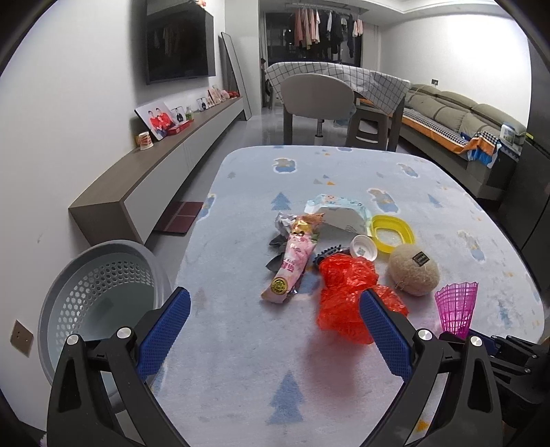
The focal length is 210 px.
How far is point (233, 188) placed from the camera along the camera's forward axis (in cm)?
40.7

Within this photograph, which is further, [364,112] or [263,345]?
[364,112]

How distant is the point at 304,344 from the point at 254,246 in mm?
149

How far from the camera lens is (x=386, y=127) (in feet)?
4.163

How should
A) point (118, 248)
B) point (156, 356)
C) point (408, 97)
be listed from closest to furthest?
point (156, 356)
point (118, 248)
point (408, 97)

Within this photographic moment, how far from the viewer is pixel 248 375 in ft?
0.531

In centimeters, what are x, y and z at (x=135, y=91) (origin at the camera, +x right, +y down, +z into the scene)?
(-78.0, -77.5, 79.2)

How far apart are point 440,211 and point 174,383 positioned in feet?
1.747

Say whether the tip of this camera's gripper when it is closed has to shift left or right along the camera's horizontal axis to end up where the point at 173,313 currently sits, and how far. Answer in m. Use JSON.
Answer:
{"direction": "left", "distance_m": 0.049}

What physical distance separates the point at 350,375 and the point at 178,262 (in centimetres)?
82.9

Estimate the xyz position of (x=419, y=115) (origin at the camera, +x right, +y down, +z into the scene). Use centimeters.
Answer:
(173.6, -138.8, 181.3)

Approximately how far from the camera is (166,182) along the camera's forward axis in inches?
31.55

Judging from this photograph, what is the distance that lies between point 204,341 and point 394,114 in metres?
1.485

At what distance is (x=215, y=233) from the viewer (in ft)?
1.012

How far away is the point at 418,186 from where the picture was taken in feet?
1.398

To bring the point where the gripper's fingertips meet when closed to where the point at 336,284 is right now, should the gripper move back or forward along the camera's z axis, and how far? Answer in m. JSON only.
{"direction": "forward", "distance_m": 0.061}

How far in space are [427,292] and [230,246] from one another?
0.267 m

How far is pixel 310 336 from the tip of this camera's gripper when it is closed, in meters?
0.102

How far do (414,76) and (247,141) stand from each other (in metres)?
3.217

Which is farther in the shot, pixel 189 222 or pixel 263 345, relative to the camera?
pixel 189 222

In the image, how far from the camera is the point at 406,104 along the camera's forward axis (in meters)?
2.279

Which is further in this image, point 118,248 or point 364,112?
point 364,112

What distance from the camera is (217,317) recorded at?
20.9 centimetres

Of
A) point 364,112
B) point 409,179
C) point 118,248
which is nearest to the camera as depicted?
point 118,248

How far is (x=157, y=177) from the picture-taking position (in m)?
0.716

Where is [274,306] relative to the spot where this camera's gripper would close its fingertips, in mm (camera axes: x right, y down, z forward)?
(-1, 48, 90)

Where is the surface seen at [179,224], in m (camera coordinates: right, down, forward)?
(-0.483, -0.029, 0.991)
